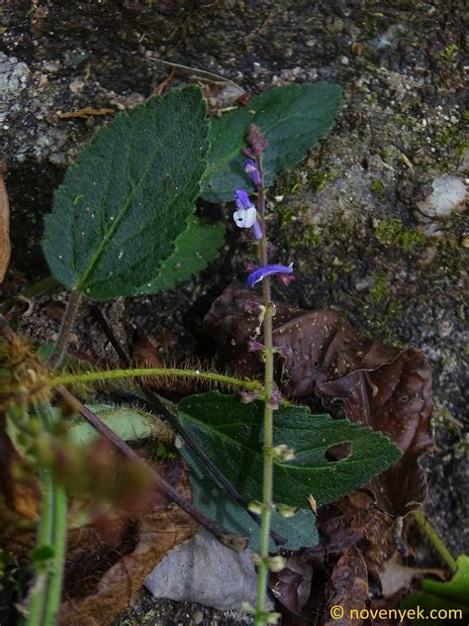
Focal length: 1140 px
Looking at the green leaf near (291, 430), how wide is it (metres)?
0.033 meters
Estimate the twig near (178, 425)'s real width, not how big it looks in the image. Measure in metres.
0.003 meters
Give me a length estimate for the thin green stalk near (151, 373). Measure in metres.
0.069 meters
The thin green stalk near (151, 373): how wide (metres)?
0.003 meters
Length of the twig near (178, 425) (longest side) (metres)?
0.107 meters
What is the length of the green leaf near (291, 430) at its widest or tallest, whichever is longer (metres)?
0.072 meters
